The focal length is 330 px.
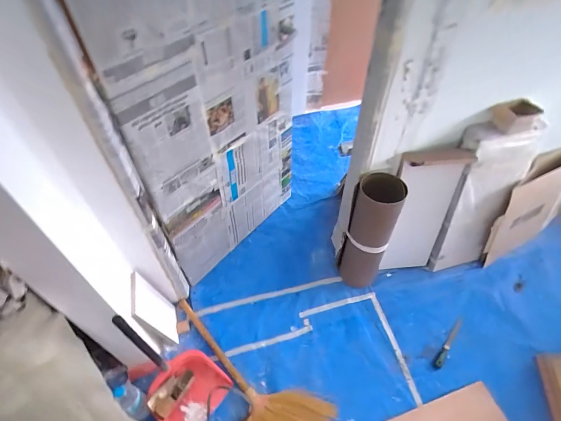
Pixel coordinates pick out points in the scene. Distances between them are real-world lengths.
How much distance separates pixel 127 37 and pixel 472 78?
3.818ft

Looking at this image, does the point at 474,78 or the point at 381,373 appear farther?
the point at 381,373

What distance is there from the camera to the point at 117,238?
1110 mm

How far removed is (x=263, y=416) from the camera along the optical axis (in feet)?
4.098

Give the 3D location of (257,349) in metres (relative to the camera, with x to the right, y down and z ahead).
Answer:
(-0.102, 0.607, 1.424)

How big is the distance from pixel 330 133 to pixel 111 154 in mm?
1929

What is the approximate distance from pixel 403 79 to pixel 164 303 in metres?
1.293

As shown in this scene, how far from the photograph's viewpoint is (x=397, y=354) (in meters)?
1.429

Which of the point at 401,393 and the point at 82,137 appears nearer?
the point at 82,137

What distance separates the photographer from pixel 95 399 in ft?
3.363

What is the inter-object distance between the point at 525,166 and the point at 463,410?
1.036 meters

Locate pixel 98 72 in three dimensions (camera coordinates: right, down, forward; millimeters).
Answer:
(-427, -323, 765)

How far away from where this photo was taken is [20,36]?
60.4 cm

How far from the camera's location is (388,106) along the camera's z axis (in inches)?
43.73

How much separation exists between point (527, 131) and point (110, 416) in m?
1.794

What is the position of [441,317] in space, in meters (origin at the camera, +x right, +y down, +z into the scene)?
(0.753, 0.501, 1.527)

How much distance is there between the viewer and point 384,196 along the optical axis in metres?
1.197

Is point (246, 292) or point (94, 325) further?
point (246, 292)

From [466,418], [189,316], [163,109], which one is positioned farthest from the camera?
[189,316]

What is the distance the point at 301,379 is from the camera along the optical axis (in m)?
1.366

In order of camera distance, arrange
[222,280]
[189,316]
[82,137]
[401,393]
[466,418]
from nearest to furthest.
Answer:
[82,137]
[466,418]
[401,393]
[189,316]
[222,280]

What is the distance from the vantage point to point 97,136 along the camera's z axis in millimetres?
836

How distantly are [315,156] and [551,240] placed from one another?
1445mm
